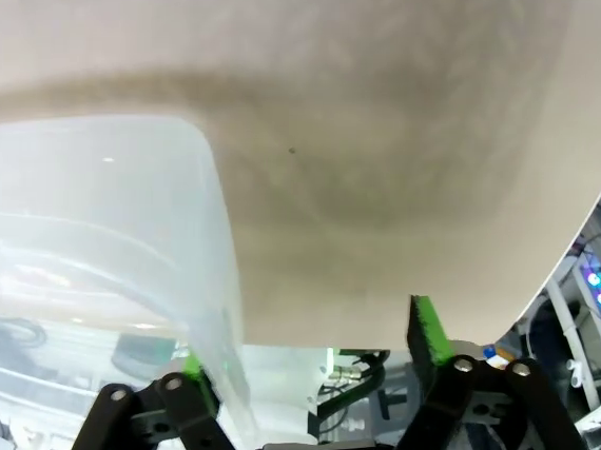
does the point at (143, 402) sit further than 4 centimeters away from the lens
yes
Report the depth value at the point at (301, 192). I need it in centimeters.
About 18.2 centimeters from the camera.
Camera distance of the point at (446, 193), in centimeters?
Depth: 18.0 centimeters.
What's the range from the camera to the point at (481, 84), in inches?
5.5 inches from the camera.
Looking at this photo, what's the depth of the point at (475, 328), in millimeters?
Roughly 269 millimeters from the viewpoint.
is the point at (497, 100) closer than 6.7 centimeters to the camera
no
